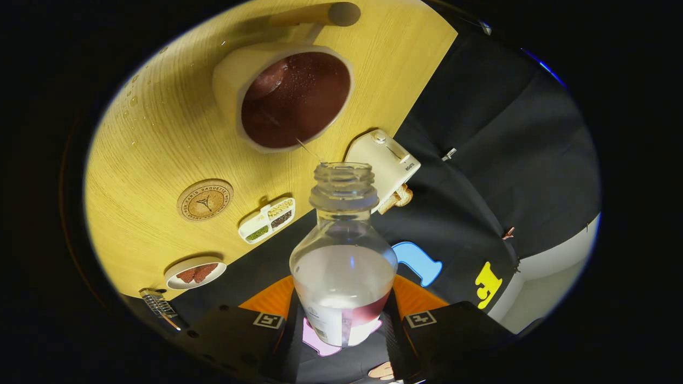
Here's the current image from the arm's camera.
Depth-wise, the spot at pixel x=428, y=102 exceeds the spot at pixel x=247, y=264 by 349 millimetres.
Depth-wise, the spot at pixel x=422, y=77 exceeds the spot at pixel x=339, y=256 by 293 millimetres.
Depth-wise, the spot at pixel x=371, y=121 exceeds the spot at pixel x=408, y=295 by 307 millimetres.
